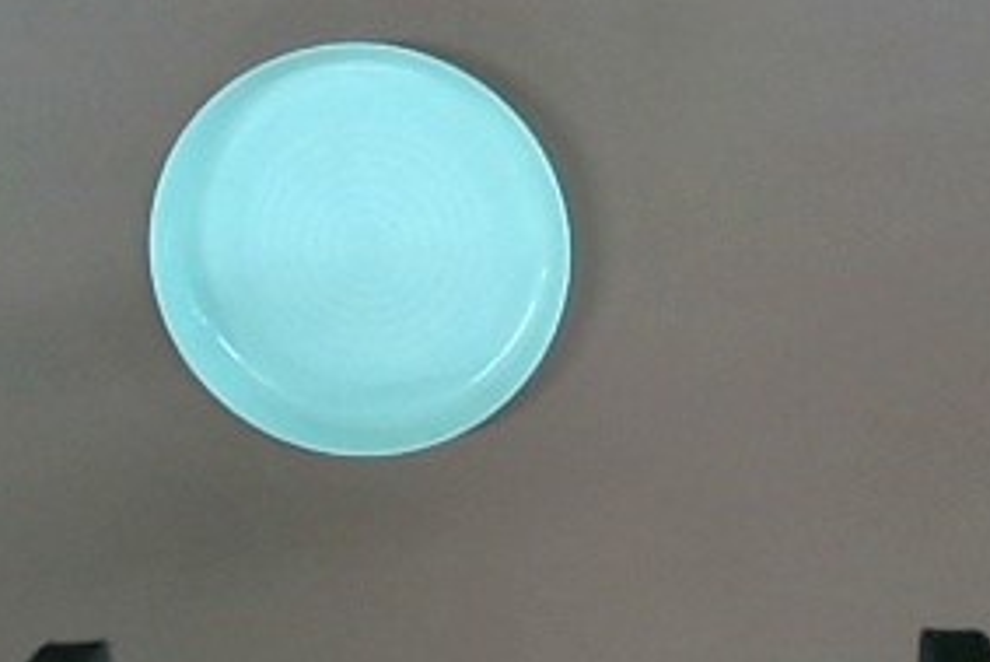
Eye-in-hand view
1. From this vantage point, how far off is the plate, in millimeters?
612mm.
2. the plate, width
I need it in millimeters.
186mm.
